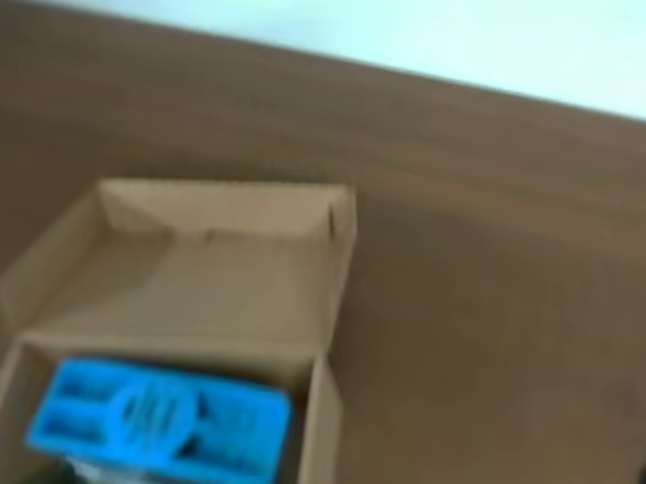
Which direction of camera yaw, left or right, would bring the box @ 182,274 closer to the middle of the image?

left

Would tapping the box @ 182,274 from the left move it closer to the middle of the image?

yes

